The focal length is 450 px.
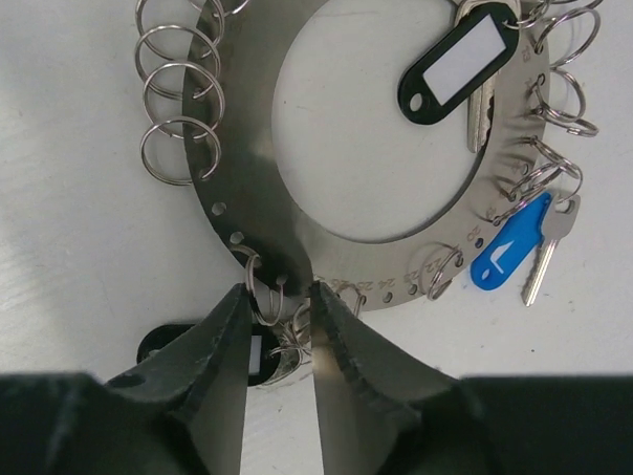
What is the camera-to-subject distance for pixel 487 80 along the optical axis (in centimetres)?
16.8

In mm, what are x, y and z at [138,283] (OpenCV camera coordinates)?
(-57, 15, 141)

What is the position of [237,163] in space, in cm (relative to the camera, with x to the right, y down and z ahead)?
(-2.5, -2.3, 14.1)

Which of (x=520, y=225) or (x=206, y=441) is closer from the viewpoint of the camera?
(x=206, y=441)

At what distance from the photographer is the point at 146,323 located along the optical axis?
0.476 ft

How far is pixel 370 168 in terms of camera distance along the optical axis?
162mm

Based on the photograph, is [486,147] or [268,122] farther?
[486,147]

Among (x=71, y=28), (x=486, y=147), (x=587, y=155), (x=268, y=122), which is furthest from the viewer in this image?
(x=587, y=155)

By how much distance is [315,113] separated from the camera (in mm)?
148

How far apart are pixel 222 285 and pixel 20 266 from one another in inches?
2.41

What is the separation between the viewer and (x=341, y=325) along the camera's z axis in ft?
0.342

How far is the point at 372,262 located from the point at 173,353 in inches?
3.94

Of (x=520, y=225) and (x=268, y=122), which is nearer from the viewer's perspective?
(x=268, y=122)

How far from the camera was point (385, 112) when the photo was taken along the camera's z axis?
6.24 inches

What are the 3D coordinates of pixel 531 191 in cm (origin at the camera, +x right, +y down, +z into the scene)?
(8.8, -1.9, 19.3)

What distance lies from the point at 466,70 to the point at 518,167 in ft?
0.161

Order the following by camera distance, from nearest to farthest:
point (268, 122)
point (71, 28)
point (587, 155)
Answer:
point (71, 28) → point (268, 122) → point (587, 155)

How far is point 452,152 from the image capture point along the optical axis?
0.175 m

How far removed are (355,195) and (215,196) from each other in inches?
2.00

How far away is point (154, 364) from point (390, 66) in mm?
122

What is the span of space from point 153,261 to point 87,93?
5.3cm

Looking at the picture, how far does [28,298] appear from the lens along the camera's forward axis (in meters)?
0.129

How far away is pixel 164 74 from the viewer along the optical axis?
127 mm
